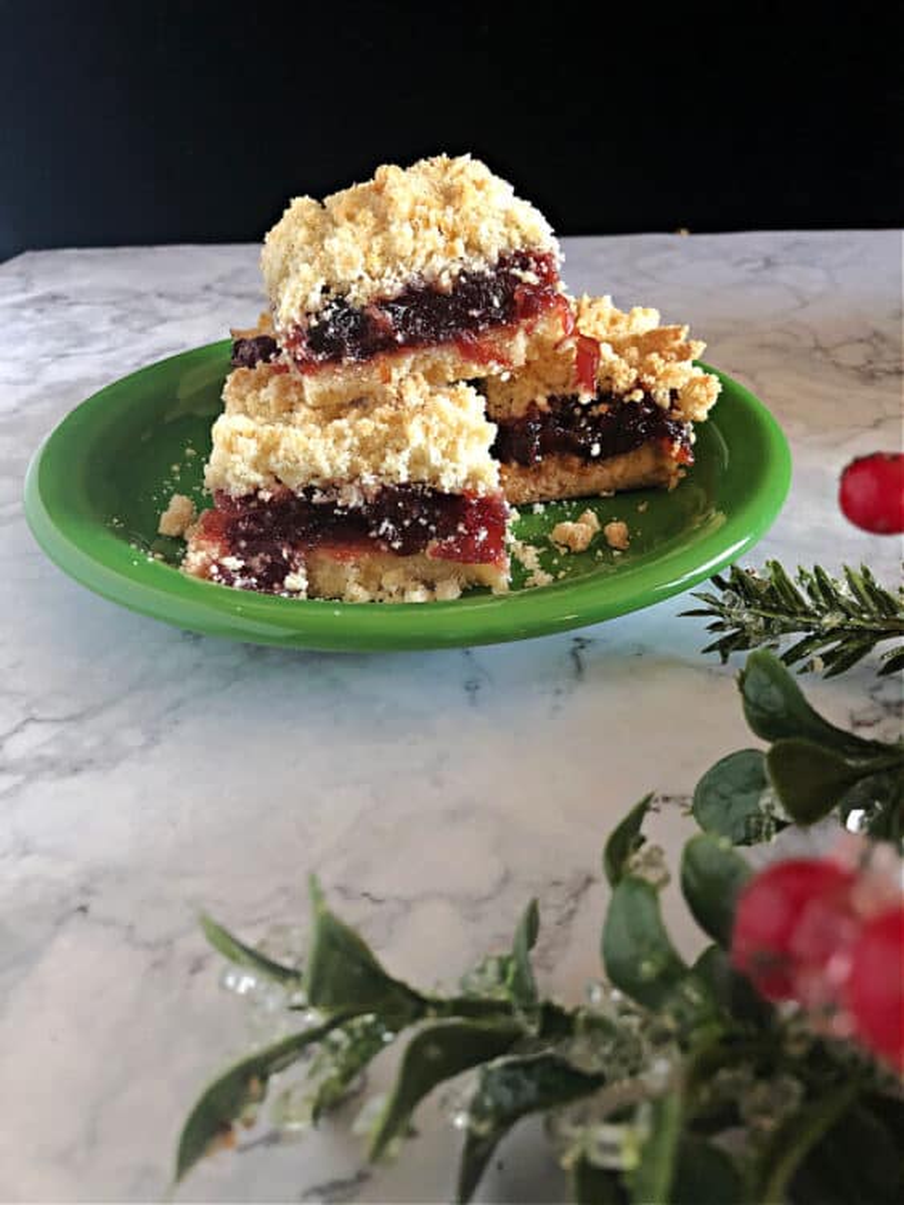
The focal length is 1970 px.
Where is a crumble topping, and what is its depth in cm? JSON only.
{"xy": [395, 235], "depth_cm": 47.3}
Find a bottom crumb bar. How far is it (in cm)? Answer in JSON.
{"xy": [352, 545], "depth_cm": 45.7}
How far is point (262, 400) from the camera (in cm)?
47.5
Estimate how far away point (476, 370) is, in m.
0.488
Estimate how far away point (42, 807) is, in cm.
38.7
